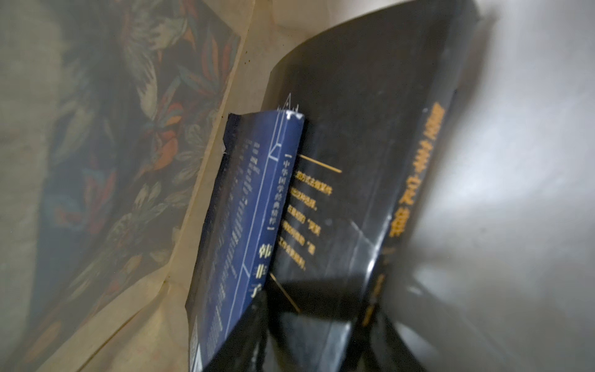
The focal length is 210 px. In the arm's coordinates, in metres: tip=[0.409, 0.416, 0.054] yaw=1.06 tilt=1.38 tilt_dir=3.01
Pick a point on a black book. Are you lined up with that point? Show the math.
Black book: at (348, 161)
Spot straight below the gripper: (308, 300)
Gap right in the image ≈ 0.057 m
Gap up in the image ≈ 0.025 m
Image right, in the arm's axes = (cos(yaw), sin(yaw)) = (cos(1.06), sin(1.06)) = (0.489, 0.872)
Image up, in the arm's axes = (-sin(yaw), cos(yaw)) = (-0.872, 0.489)
Move = gap right × image right + gap up × image up = 0.057 × (0.489, 0.872) + 0.025 × (-0.872, 0.489) = (0.006, 0.062) m
Goal = tip + move = (0.409, 0.416) + (0.006, 0.062) = (0.415, 0.478) m
Length of the move = √(0.006² + 0.062²) = 0.062 m
Lined up (within 0.02 m)? 0.062 ≥ 0.02, so no
